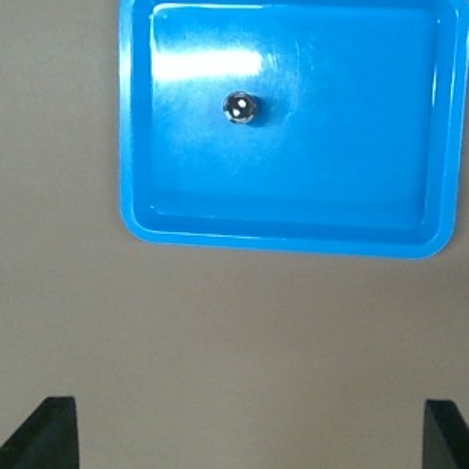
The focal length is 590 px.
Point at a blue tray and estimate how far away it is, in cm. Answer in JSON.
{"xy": [348, 66], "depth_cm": 58.1}
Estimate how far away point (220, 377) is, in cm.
64.8
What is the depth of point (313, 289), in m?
0.623
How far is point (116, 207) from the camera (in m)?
0.625
